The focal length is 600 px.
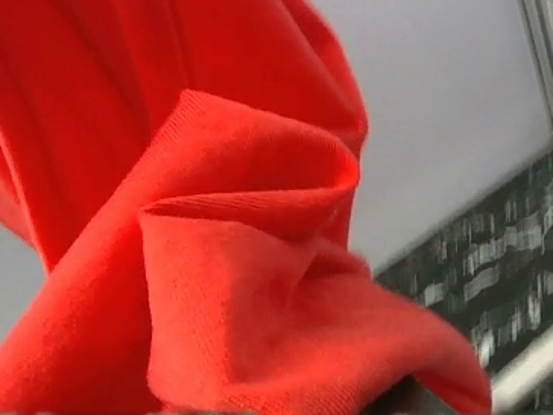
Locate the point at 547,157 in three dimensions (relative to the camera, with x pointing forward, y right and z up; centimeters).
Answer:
(90.4, 42.8, 8.0)

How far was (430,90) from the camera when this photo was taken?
0.88m

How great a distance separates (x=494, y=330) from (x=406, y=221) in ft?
0.91

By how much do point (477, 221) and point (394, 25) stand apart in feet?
1.02

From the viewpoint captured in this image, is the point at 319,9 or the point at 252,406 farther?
the point at 319,9

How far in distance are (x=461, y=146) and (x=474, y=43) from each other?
0.530 feet

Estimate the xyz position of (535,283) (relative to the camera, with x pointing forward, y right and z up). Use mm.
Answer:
(733, 334, -98)

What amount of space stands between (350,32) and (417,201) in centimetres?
29.9

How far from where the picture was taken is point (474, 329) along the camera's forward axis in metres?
0.73

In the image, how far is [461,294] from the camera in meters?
0.78

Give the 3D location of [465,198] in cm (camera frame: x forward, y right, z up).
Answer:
(92.6, 30.2, 1.5)

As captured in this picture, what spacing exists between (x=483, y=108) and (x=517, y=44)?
108mm

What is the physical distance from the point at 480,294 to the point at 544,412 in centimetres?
19.6

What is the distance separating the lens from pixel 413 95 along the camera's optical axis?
2.874 ft

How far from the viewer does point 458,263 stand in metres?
0.83

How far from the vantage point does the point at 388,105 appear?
86.9 cm

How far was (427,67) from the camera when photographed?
866 mm

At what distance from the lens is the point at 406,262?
2.890ft

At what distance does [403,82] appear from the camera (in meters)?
0.86
